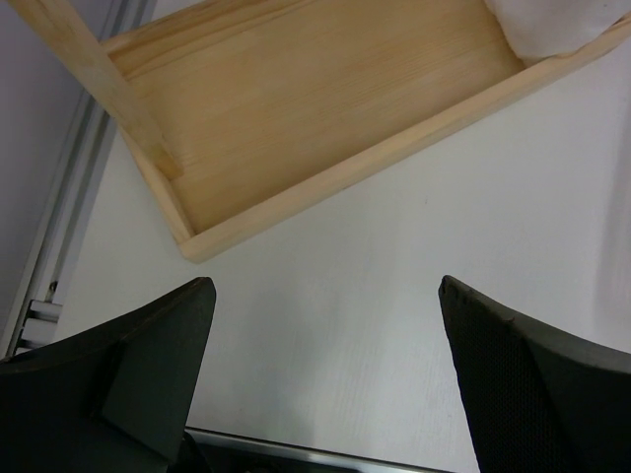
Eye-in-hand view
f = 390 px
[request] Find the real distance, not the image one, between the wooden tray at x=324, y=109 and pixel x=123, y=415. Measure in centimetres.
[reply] 39.7 centimetres
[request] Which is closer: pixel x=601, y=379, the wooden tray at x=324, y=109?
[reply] pixel x=601, y=379
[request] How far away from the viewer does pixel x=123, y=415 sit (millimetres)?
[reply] 85 millimetres
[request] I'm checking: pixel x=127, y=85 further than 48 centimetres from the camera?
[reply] nope
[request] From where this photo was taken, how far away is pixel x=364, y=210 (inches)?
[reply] 16.6 inches
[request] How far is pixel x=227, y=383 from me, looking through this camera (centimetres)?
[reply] 38.1 centimetres
